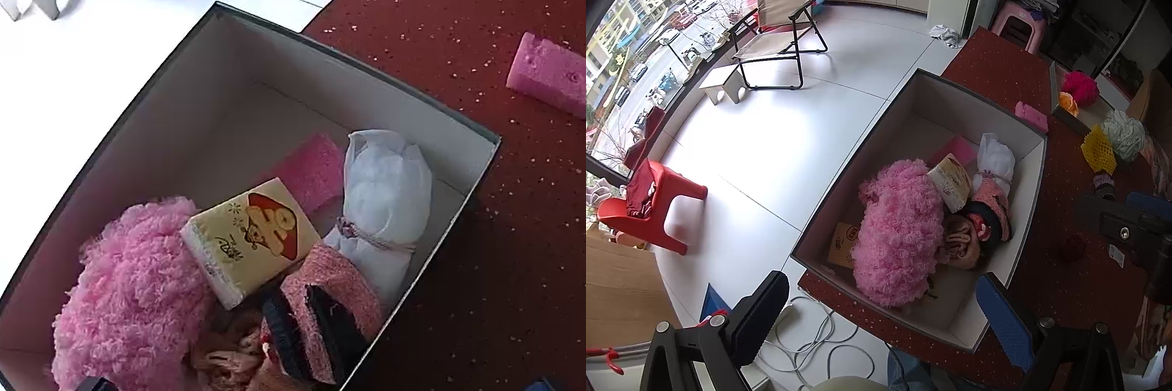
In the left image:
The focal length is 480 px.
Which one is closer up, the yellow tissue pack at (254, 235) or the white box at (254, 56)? The yellow tissue pack.
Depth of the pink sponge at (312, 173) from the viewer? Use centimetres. 32.2 cm.
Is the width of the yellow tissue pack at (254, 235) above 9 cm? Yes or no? No.
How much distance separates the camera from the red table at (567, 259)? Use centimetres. 30.1 cm.
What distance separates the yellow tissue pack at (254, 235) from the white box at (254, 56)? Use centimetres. 14.4 cm.
